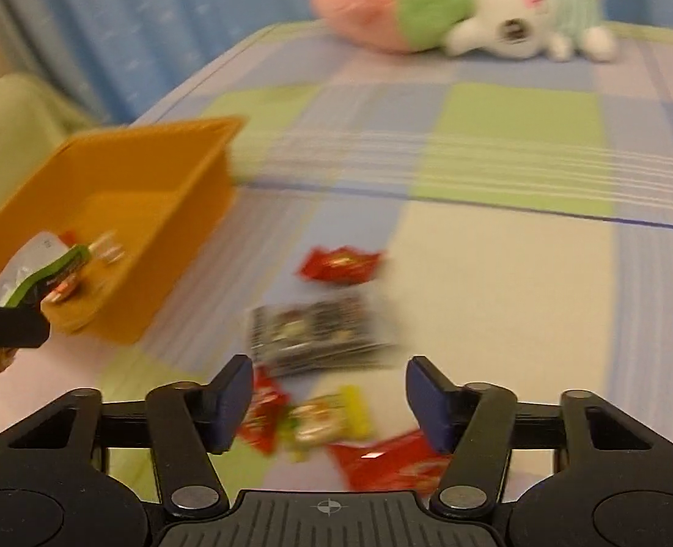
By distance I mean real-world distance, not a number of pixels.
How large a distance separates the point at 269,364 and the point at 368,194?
6.27 inches

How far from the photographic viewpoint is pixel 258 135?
44.9 centimetres

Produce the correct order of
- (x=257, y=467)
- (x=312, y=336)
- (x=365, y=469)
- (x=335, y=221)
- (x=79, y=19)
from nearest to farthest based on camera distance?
1. (x=365, y=469)
2. (x=257, y=467)
3. (x=312, y=336)
4. (x=335, y=221)
5. (x=79, y=19)

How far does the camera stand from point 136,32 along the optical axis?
0.984 m

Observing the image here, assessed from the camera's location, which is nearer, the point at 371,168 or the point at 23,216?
the point at 371,168

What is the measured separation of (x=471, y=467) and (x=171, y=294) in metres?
0.297

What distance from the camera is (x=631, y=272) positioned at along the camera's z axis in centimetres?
23.4

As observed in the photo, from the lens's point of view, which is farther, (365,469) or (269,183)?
(269,183)

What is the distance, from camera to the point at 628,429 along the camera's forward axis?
0.234ft

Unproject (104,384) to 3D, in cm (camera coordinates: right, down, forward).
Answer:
(-16.0, 7.8, 28.3)

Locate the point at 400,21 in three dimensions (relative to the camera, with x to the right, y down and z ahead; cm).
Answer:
(7.0, -26.9, 43.4)

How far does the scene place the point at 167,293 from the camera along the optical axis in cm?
32.2

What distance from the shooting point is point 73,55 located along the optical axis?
106.3 cm

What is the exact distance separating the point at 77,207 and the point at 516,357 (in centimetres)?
47.1

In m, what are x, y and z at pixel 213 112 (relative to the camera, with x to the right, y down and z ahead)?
(-0.151, -0.197, 0.525)

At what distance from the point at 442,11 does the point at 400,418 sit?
0.411 meters

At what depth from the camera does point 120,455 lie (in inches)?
9.34

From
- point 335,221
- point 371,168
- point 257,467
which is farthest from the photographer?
point 371,168

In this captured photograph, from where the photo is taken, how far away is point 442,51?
0.485 meters

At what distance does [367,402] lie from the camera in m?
0.232

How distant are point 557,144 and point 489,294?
0.161 metres

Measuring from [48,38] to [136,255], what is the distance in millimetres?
1245
